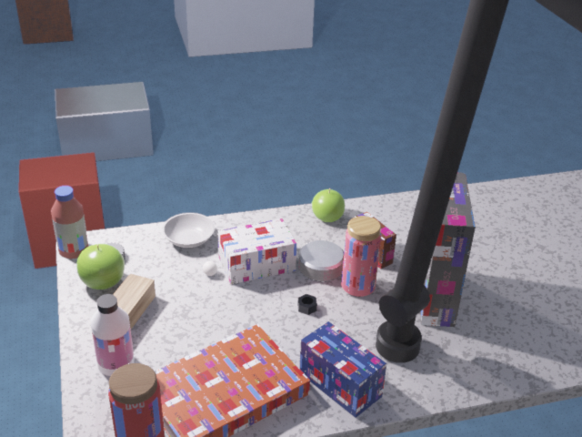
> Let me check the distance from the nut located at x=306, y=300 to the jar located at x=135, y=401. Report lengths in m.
0.42 meters
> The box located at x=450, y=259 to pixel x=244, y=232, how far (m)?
0.39 meters
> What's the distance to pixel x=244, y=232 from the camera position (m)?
1.46 meters
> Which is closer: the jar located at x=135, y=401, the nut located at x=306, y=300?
the jar
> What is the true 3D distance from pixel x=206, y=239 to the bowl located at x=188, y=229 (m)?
0.07 meters
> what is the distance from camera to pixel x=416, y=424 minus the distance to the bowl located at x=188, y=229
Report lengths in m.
-0.34 meters
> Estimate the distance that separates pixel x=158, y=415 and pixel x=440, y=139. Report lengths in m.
0.53 meters
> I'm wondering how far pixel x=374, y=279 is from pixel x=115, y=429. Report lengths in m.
0.52 meters
